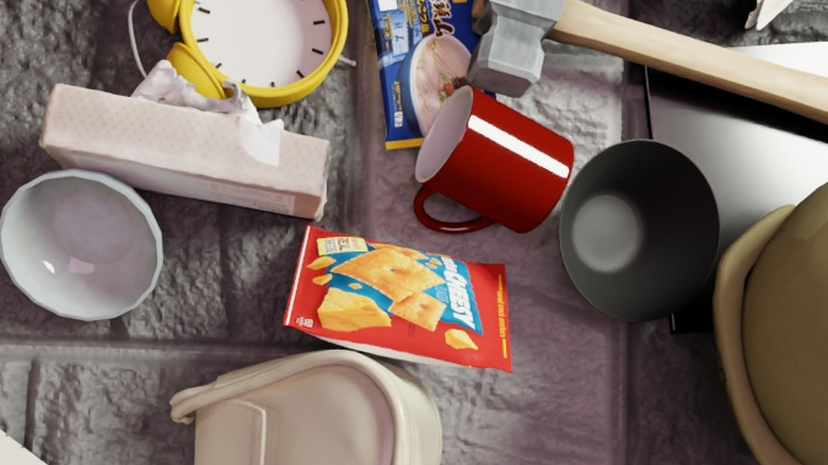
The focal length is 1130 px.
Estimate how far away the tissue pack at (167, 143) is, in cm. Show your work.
Edge pixels: (45, 117), (327, 167)
Real size ≈ 18.9 cm
Size in pixels = √((327 − 45)² + (167 − 117)²) = 286 px
Distance = focal length × real size ÷ size in pixels = 1130 × 18.9 ÷ 286 = 74.7 cm
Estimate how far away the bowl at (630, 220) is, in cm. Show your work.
Edge pixels: (639, 139), (639, 322)
Real size ≈ 12.8 cm
Size in pixels = 322 − 139 = 183 px
Distance = focal length × real size ÷ size in pixels = 1130 × 12.8 ÷ 183 = 79.0 cm
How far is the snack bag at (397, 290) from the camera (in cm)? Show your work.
Edge pixels: (292, 282), (509, 326)
Real size ≈ 14.7 cm
Size in pixels = √((509 − 292)² + (326 − 282)²) = 221 px
Distance = focal length × real size ÷ size in pixels = 1130 × 14.7 ÷ 221 = 75.2 cm
